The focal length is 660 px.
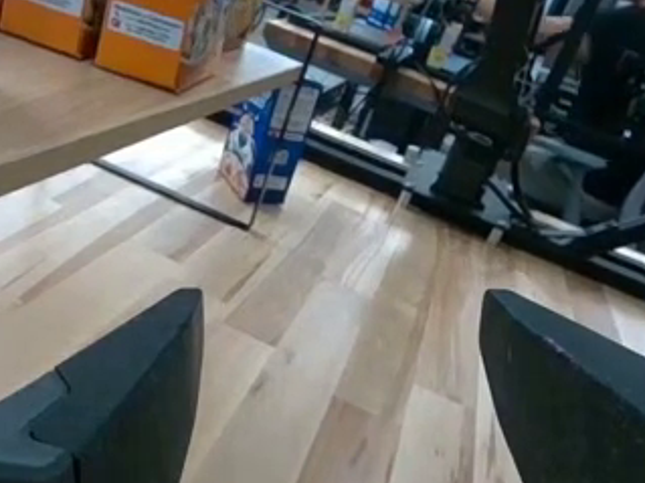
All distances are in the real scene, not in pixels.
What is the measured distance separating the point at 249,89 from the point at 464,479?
0.253 metres

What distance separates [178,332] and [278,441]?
0.902 ft

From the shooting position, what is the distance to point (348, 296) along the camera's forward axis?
20.25 inches

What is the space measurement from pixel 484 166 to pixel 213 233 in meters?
0.345

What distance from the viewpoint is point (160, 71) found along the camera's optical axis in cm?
30.0

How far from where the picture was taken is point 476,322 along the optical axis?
1.808 ft

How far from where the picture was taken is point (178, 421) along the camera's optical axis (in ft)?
0.295

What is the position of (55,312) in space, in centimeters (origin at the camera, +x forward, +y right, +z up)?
(37.3, -15.4, -4.1)

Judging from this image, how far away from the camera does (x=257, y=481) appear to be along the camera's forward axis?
0.316m

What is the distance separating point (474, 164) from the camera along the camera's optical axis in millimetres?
738

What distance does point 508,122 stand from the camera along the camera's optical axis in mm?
688

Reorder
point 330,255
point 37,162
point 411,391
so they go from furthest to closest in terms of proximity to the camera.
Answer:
point 330,255, point 411,391, point 37,162

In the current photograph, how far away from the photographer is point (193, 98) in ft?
1.032

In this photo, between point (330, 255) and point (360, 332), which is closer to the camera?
point (360, 332)

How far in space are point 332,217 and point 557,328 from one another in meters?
0.555

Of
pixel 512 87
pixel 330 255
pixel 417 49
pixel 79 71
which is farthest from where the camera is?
pixel 417 49

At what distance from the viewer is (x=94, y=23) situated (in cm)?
29.8

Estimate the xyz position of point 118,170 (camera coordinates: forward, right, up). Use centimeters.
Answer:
(56.8, -18.1, 6.3)

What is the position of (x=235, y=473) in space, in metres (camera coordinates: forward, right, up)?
(0.316, -0.042, -0.111)

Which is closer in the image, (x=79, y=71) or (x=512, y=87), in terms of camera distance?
(x=79, y=71)

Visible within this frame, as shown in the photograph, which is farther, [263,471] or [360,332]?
[360,332]

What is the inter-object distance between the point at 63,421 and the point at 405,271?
21.12 inches

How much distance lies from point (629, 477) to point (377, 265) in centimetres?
51.2
